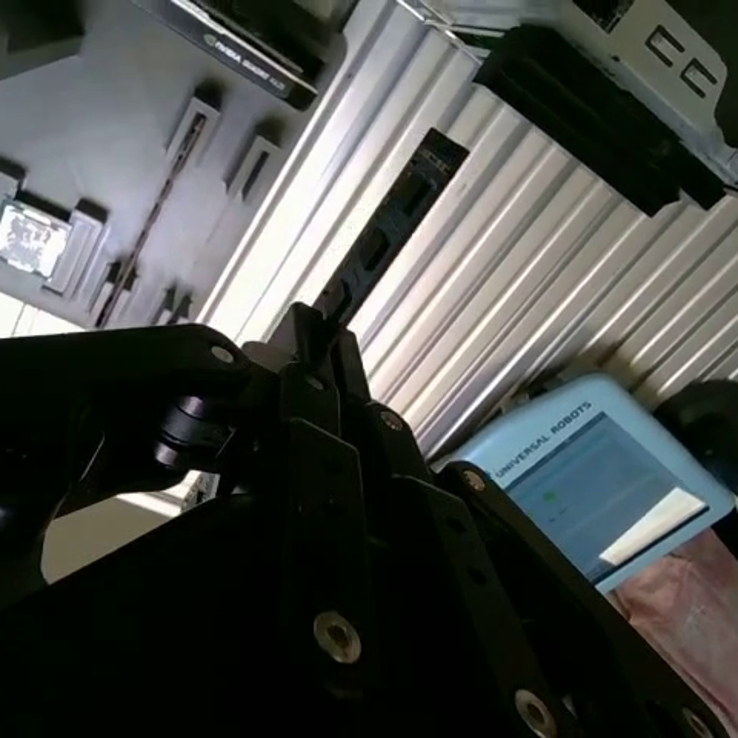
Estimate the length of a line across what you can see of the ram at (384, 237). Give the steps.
Physical span ≈ 4.8 cm
Opposite edges: (330, 319), (449, 140)
Span in pixels = √((449 - 330)² + (319 - 140)²) = 215 px
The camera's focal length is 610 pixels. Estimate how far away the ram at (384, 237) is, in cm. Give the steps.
Depth = focal length × physical span / span in pixels = 610 × 4.8 / 215 = 13.6 cm
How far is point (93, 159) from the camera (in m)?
0.32
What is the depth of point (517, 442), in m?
0.41
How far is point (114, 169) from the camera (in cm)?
32.7
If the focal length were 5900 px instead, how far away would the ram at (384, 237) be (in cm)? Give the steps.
Depth = focal length × physical span / span in pixels = 5900 × 4.8 / 215 = 131.7 cm
